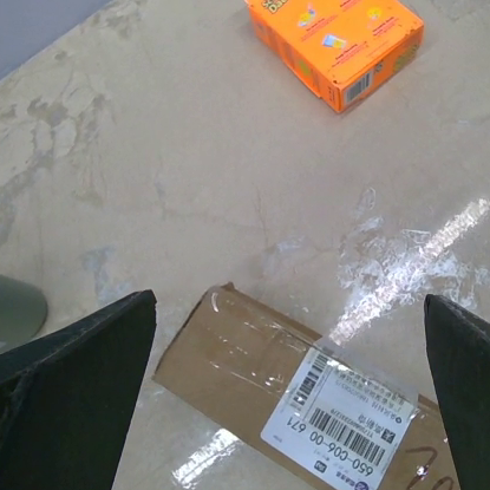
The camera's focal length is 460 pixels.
relative to the white label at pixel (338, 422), is the orange box at pixel (335, 28) down or up in the photo
Answer:
up
To reach where the orange box at pixel (335, 28) sits, must the white label move closer to the camera or farther from the camera?
Answer:
farther
Toward which side edge of the image should the orange box at pixel (335, 28) be moved to line up with the gripper?
Answer:
left
Quick check: is the hand left or right of the white label in the frame?
Answer:
left
